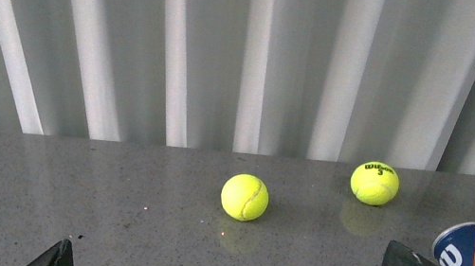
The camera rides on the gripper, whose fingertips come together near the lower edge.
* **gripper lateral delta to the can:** 25.3 centimeters right
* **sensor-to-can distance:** 35.9 centimeters
